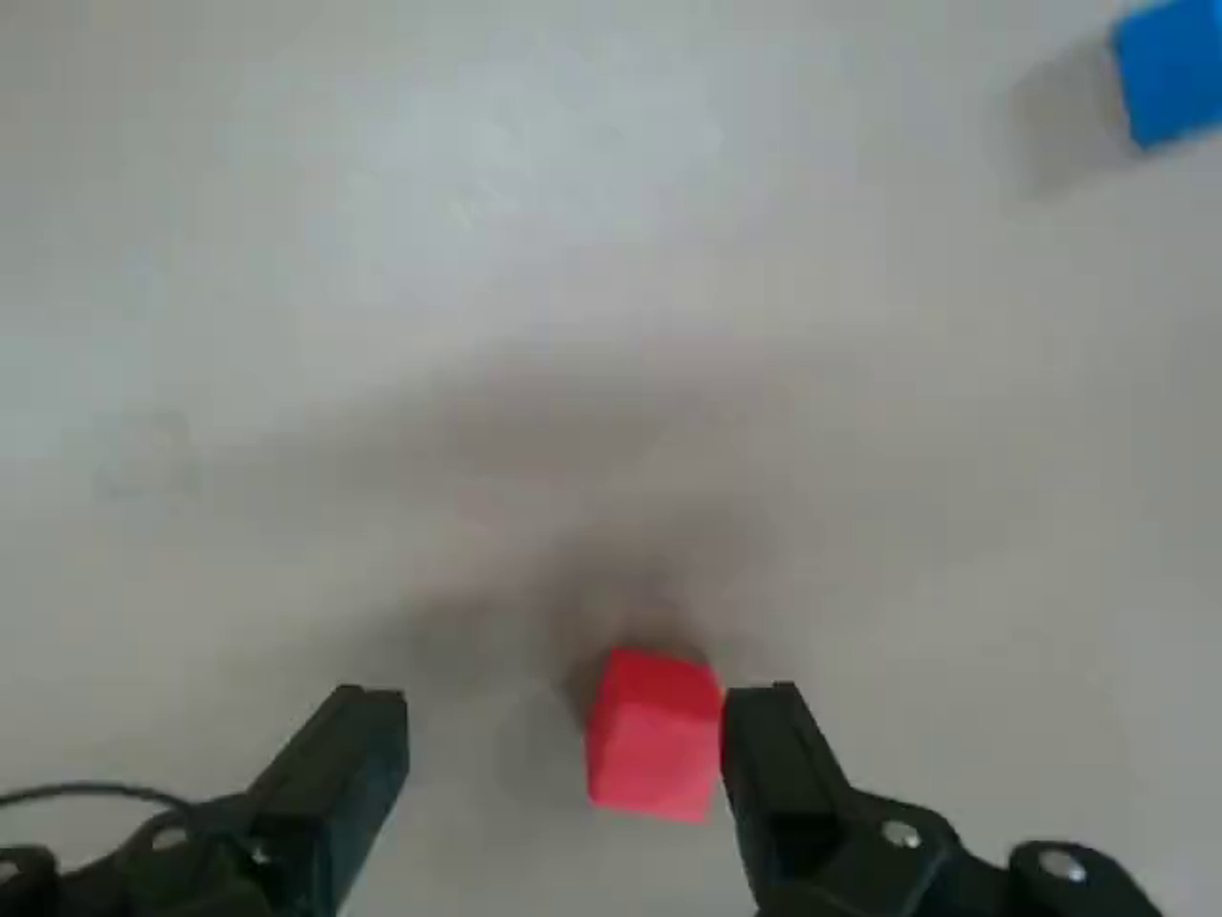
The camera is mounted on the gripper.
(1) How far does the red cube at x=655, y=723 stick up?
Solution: approximately 0.038 m
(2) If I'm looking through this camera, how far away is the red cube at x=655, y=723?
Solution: approximately 0.212 m
